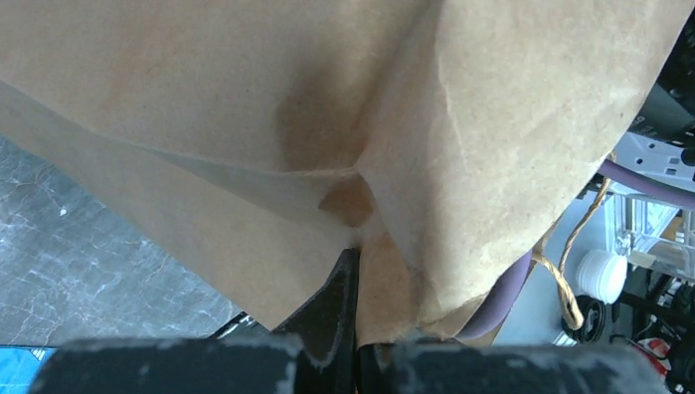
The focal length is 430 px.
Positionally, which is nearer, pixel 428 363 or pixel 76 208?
pixel 428 363

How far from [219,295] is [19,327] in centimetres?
14.1

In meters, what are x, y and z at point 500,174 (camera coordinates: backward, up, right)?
(-0.081, 0.004, 0.029)

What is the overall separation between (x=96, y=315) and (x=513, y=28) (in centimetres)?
35.9

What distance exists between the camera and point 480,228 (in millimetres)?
82

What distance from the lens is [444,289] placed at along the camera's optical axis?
85mm

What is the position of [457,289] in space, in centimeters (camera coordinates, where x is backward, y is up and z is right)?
(-8.5, -1.8, 2.2)

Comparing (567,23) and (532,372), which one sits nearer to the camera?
(532,372)

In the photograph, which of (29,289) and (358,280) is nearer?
(358,280)

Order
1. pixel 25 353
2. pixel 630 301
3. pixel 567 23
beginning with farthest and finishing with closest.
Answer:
1. pixel 630 301
2. pixel 25 353
3. pixel 567 23

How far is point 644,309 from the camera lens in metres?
3.06

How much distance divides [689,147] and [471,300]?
6.08 inches

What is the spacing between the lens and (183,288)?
14.47 inches

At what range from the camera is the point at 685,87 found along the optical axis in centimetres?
12.7

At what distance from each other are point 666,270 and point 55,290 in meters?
1.04

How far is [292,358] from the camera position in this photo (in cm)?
3.8

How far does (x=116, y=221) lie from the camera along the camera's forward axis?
0.33m

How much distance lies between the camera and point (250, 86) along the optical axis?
0.12 metres

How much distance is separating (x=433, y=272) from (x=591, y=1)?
0.193 ft

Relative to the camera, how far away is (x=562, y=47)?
79 mm

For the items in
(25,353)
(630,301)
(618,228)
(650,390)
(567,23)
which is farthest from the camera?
(630,301)

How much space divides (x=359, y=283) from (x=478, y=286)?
1.30 inches

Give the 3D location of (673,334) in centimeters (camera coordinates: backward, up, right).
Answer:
(-307.9, -103.0, 243.7)
